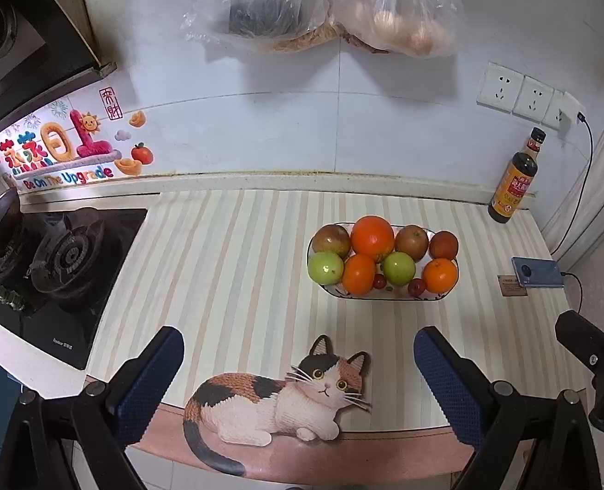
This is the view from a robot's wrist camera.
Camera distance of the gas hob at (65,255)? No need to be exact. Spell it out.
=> Twenty inches
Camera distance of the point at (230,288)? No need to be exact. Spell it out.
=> Nineteen inches
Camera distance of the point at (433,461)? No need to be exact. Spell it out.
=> Eleven inches
